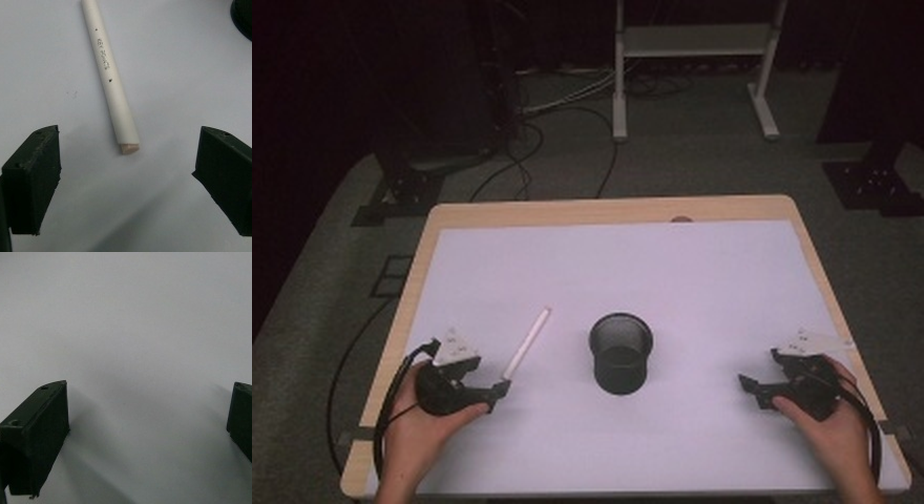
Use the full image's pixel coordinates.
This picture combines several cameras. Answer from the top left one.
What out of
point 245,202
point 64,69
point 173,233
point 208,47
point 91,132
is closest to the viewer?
point 245,202

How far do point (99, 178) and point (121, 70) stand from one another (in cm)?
8.2

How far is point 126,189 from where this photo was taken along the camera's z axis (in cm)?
13.3

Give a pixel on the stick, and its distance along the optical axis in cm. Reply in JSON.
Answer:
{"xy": [109, 74], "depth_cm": 15.2}

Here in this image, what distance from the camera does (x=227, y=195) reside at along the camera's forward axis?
82mm

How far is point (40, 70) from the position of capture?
16.4 centimetres

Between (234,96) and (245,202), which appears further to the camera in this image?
(234,96)

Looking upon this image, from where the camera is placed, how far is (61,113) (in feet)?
0.492

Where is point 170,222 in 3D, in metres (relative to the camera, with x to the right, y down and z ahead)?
(0.024, 0.053, 0.127)

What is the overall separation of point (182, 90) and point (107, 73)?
5.5cm

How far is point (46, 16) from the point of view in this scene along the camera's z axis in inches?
7.48

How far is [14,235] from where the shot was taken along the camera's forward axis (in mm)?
113

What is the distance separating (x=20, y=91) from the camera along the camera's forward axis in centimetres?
15.5

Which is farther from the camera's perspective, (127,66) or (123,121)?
(127,66)

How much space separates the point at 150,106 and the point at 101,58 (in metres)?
0.048

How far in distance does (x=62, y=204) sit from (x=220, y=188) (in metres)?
0.084

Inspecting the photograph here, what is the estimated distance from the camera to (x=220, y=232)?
0.127 metres

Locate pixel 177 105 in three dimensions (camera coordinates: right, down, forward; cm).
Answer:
(3.5, -1.4, 16.0)
